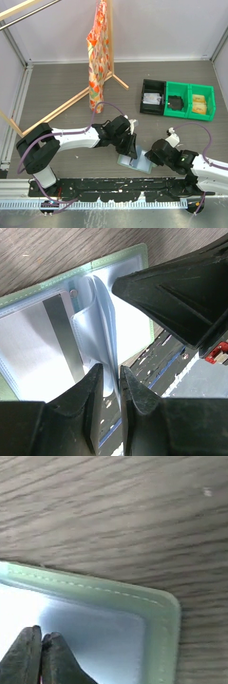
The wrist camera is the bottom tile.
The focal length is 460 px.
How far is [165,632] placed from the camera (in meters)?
0.132

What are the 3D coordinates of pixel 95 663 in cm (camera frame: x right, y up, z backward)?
(-0.6, -3.0, -14.6)

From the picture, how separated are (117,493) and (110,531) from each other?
0.011 meters

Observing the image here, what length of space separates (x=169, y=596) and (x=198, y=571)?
0.011 meters

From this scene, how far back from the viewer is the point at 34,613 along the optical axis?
0.150m

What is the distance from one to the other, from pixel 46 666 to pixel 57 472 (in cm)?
5.6

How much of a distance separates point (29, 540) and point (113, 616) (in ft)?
0.118

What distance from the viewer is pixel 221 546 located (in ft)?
0.387

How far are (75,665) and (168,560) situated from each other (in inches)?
1.50

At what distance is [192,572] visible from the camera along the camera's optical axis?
0.123 metres

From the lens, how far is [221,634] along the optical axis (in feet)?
0.412

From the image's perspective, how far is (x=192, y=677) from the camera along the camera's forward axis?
0.437 feet

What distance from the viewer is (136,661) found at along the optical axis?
140 mm

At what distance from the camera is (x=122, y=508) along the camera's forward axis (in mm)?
126

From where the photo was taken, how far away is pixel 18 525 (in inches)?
5.65

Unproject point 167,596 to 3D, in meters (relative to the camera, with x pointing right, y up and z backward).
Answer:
(0.014, -0.007, -0.129)

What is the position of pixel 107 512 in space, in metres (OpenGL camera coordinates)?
(-0.002, 0.016, -0.129)

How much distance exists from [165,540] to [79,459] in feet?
0.106
